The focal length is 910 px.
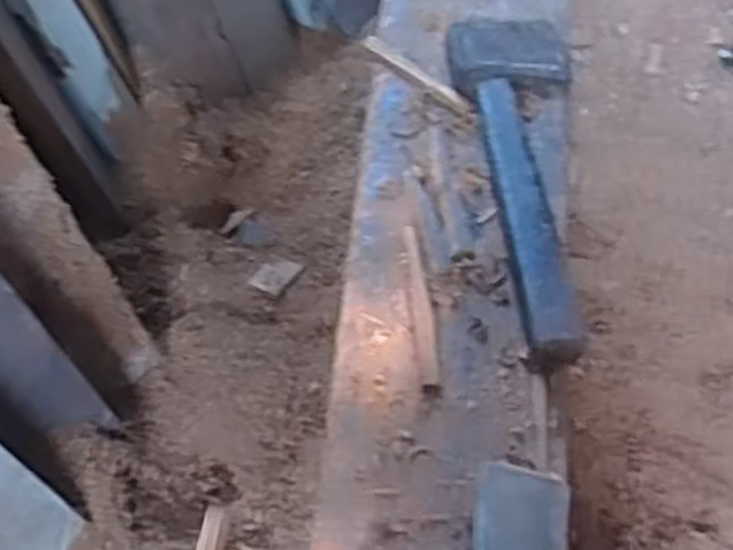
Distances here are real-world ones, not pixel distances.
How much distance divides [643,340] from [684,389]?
0.298ft

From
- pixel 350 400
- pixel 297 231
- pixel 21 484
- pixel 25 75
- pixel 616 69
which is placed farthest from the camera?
pixel 616 69

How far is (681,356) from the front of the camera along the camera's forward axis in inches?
53.30

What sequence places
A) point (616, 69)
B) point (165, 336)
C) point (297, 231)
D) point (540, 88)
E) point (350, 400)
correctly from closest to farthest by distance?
1. point (350, 400)
2. point (540, 88)
3. point (165, 336)
4. point (297, 231)
5. point (616, 69)

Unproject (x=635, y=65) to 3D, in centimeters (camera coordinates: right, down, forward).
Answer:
(46.3, -36.1, 155.7)

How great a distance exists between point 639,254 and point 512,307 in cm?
76.9

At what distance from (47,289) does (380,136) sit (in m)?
0.454

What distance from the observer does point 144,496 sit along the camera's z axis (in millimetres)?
1097

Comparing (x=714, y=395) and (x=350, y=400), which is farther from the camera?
(x=714, y=395)

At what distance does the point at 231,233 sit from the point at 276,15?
0.355m

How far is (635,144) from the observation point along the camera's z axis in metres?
1.500

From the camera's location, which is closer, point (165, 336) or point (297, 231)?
point (165, 336)

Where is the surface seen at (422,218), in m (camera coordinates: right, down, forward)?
(0.047, -0.048, 0.760)

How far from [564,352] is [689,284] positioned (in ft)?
2.648

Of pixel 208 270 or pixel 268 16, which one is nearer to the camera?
pixel 208 270

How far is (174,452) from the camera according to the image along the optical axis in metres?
1.144

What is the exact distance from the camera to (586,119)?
59.33 inches

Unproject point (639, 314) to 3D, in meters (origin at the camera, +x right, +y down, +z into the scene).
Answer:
(0.412, 0.059, 1.387)

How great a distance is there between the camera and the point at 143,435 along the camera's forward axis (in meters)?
1.137

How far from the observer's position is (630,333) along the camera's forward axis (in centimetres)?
137.6

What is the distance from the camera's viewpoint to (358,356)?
0.714 metres

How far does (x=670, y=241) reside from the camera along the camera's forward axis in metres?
1.436

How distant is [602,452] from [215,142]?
0.709m
